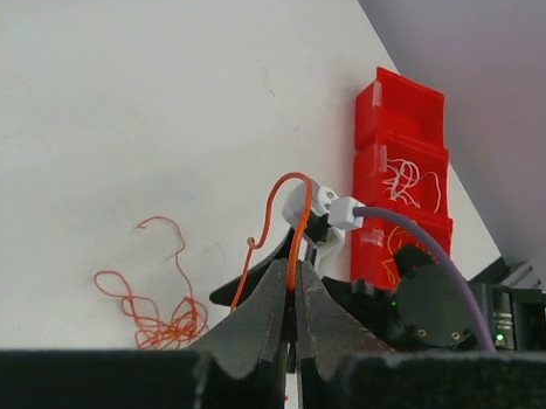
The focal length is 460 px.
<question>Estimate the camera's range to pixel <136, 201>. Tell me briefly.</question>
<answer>In camera coordinates, pixel <136, 201> has a depth of 0.569 metres.</answer>
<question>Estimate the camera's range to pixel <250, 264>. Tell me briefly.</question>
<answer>In camera coordinates, pixel <250, 264> has a depth of 0.607 metres.</answer>
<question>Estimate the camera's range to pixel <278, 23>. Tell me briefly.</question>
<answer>In camera coordinates, pixel <278, 23> has a depth of 0.779 metres.</answer>
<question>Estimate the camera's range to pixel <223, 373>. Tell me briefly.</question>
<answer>In camera coordinates, pixel <223, 373> has a depth of 0.040 metres.</answer>
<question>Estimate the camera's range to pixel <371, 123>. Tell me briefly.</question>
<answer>In camera coordinates, pixel <371, 123> has a depth of 0.710 metres.</answer>
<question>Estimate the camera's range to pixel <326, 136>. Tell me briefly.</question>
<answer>In camera coordinates, pixel <326, 136> has a depth of 0.737 metres.</answer>
